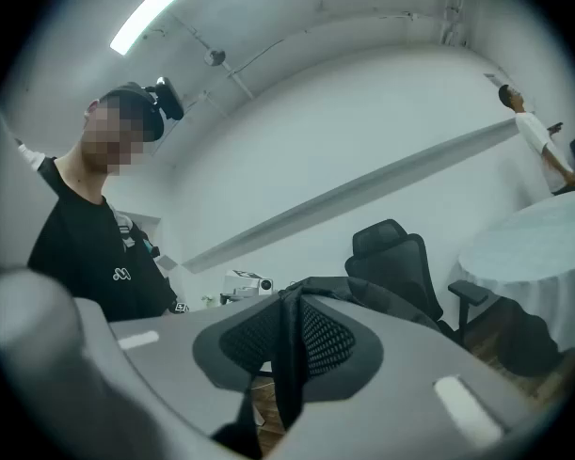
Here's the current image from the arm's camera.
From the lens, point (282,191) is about 104 cm away.
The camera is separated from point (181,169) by 176 cm.
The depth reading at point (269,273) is 119 cm.
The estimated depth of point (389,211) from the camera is 88 cm.
